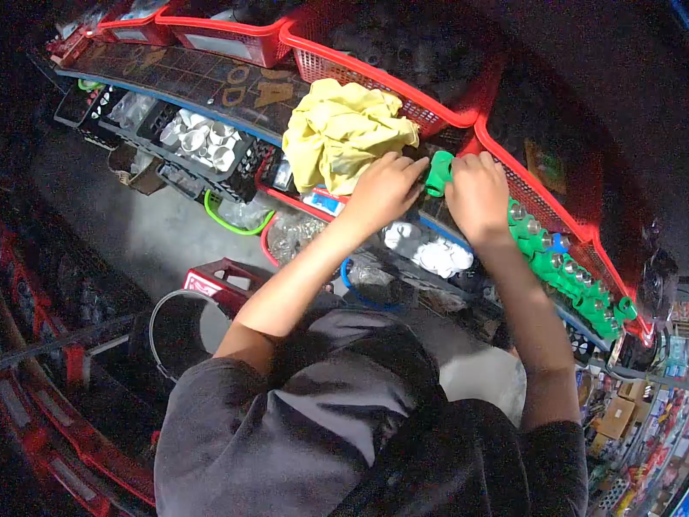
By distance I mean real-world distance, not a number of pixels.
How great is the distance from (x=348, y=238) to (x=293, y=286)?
0.284ft

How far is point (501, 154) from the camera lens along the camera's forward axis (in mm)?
268

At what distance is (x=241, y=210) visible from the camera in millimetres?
1053

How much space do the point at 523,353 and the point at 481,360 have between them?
4.417ft

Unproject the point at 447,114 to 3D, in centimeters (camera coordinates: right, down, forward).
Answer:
(11.4, -16.8, 25.7)

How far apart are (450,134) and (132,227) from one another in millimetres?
1494

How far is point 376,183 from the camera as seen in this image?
0.972 feet

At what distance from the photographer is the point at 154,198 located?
1.100 meters

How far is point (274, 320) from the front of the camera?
12.19 inches

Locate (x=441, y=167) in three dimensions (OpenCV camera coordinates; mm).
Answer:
(131, -127, 333)

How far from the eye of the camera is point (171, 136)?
1.899ft

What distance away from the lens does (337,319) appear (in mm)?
396

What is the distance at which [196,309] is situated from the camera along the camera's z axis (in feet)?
2.431

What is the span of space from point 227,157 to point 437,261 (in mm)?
585

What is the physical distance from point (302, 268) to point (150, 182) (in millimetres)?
1259

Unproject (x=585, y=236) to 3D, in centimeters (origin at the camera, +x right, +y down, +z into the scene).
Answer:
(37.2, -3.9, 28.3)

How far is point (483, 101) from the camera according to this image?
263mm
